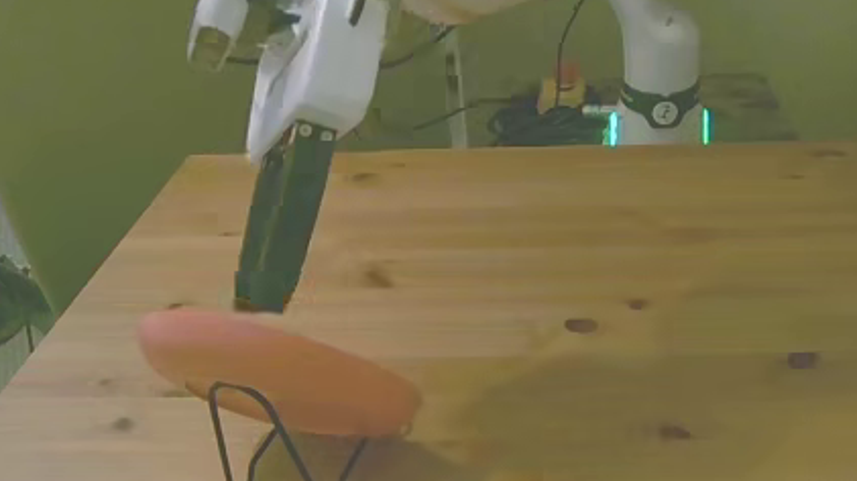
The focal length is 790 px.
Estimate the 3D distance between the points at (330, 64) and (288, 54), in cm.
11.8
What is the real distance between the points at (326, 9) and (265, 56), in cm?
15.3
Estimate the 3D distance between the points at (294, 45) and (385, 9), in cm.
9.2
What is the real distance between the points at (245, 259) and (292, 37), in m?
0.140
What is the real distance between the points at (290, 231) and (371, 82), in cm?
9.1
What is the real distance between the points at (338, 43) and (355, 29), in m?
0.012
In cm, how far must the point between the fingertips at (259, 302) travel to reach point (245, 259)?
4.8
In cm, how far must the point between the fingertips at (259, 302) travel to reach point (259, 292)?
4.9
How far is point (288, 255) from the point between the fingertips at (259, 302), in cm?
5.8
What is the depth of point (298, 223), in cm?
42.0
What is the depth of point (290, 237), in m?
0.419
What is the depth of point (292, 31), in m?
0.463
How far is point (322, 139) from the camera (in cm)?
42.0
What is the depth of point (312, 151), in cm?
41.9
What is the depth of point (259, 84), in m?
0.551
